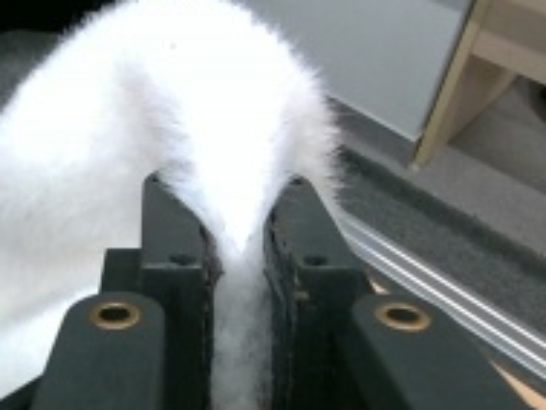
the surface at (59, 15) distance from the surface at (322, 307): 181 cm
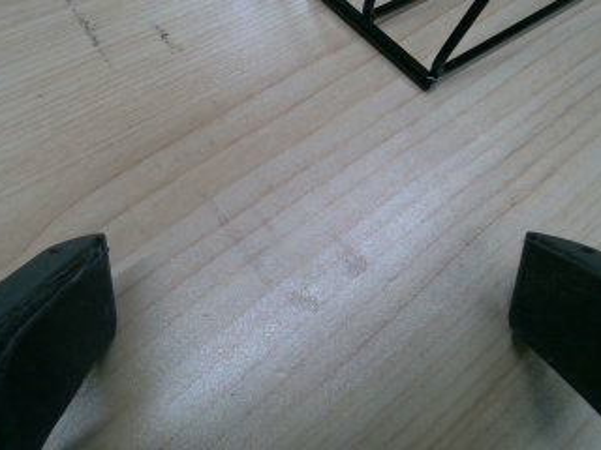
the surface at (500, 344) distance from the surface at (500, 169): 5 cm
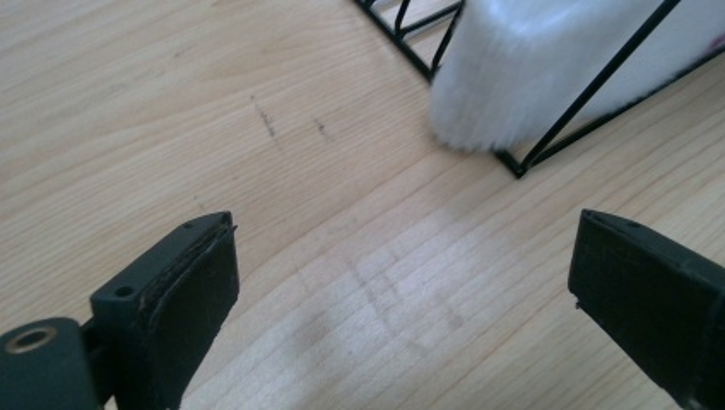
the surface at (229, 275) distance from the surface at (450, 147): 11 cm
